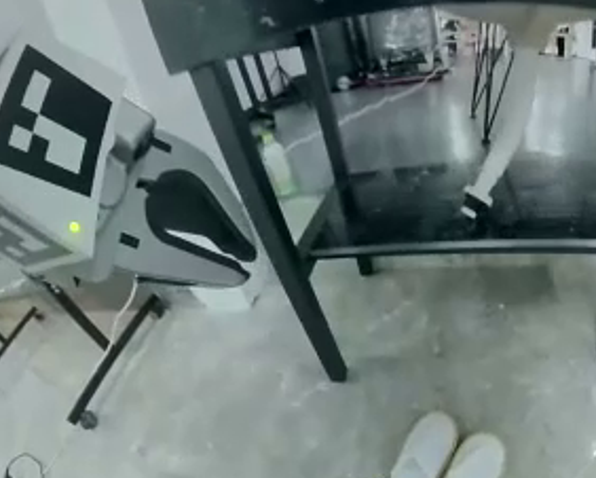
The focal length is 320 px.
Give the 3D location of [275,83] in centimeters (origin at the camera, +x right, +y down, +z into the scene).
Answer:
(-24.3, -143.8, 303.3)

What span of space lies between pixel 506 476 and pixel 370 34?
3280mm

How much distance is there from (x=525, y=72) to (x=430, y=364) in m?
0.68

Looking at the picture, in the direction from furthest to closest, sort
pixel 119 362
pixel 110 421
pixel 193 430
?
1. pixel 119 362
2. pixel 110 421
3. pixel 193 430

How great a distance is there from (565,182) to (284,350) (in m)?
0.88

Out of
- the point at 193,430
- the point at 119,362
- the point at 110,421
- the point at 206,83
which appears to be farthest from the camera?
the point at 119,362

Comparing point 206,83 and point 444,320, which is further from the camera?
point 444,320

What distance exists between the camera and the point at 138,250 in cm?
19.2

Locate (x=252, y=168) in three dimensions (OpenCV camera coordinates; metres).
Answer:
(-0.071, -0.109, 0.516)

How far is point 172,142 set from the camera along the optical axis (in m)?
0.22

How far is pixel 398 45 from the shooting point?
8.775 ft

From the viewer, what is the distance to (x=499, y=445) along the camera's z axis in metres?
0.45

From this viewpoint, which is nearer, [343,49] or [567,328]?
[567,328]

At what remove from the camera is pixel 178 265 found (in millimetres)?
211

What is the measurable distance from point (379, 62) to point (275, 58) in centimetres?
91.7

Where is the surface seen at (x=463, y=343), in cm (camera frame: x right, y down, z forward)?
(42.6, 26.1, 71.6)

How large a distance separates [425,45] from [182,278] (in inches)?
125.01

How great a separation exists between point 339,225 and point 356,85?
2.85 meters

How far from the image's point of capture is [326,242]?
0.66m

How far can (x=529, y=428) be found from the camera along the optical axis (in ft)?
1.54

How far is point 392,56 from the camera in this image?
9.030 ft

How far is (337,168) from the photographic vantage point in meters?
0.93

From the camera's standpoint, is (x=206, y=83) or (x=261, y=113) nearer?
(x=206, y=83)
